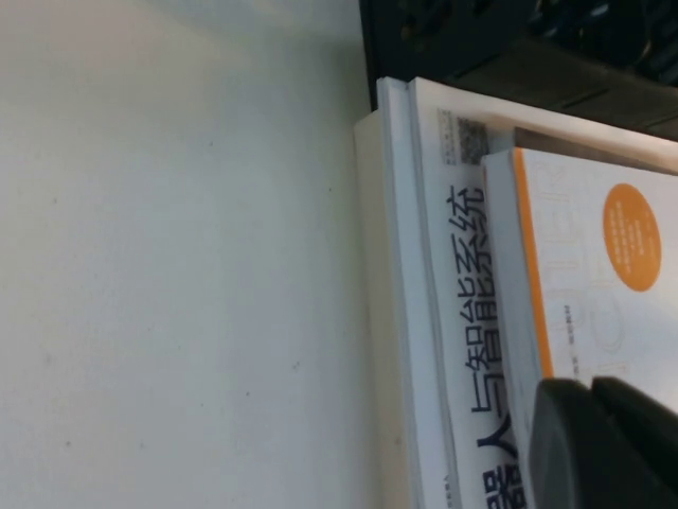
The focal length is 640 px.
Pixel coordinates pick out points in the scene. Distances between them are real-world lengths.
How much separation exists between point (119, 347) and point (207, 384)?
0.124 ft

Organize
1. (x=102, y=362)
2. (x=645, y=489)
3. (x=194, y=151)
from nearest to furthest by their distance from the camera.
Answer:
1. (x=645, y=489)
2. (x=102, y=362)
3. (x=194, y=151)

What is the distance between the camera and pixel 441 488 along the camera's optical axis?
0.851ft

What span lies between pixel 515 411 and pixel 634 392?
0.183m

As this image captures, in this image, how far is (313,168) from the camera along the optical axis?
1.037ft

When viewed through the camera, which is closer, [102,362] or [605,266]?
[102,362]

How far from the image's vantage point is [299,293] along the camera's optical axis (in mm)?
293

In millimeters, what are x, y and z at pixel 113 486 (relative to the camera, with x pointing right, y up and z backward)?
(-78, -79, -227)

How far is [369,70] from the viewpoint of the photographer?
13.71 inches

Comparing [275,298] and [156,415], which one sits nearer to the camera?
[156,415]

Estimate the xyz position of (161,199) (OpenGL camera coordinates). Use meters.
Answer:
(-0.071, 0.026, -0.264)

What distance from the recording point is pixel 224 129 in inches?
11.48

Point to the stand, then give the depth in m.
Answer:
(476, 41), 0.287 m

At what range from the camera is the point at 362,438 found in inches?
11.68

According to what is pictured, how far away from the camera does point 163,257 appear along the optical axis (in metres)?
0.258

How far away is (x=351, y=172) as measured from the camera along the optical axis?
1.084 ft

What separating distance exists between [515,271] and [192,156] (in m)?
0.149

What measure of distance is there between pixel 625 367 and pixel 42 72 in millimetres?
277
